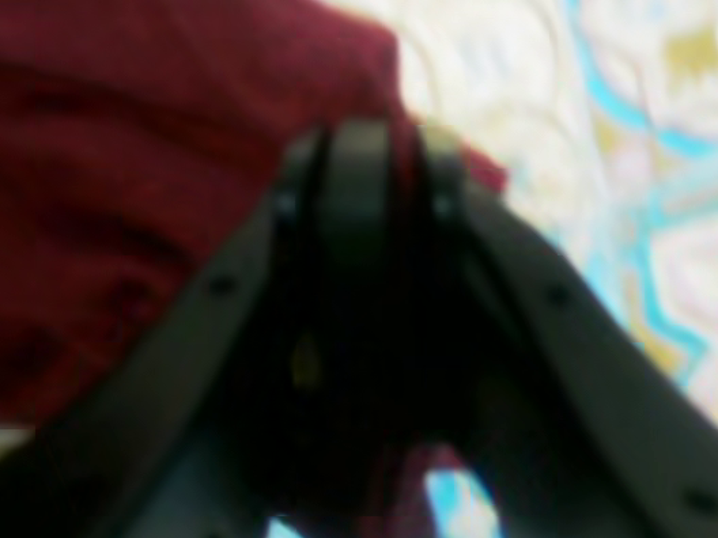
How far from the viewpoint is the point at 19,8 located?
0.132 m

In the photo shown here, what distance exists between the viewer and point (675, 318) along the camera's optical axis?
7.11 inches

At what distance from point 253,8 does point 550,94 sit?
0.222 feet

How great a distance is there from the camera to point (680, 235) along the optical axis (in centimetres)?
17.5

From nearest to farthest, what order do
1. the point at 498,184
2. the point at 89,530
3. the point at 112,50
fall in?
the point at 89,530
the point at 112,50
the point at 498,184

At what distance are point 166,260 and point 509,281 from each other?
3.38 inches

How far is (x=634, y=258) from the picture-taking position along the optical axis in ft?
0.575

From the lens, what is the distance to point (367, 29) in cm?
15.2

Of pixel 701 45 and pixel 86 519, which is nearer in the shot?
pixel 86 519

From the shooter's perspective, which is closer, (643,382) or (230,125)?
(643,382)

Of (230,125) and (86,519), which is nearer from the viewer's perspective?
(86,519)

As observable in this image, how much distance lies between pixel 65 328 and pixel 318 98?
0.221ft

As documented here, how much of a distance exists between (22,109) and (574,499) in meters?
0.120

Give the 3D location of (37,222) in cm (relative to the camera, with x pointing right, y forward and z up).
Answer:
(-6.2, 14.5, 0.9)

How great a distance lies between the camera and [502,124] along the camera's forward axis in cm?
16.4

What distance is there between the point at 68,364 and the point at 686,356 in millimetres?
142

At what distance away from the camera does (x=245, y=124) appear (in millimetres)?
142

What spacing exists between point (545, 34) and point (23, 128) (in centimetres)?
10.9

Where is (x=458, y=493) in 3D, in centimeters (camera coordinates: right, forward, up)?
(2.5, 18.6, -5.5)

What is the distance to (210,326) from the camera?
7.9cm

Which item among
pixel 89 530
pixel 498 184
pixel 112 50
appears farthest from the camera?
pixel 498 184

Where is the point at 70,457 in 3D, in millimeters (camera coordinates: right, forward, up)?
(-24, 63, -15)

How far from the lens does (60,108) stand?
0.459 feet
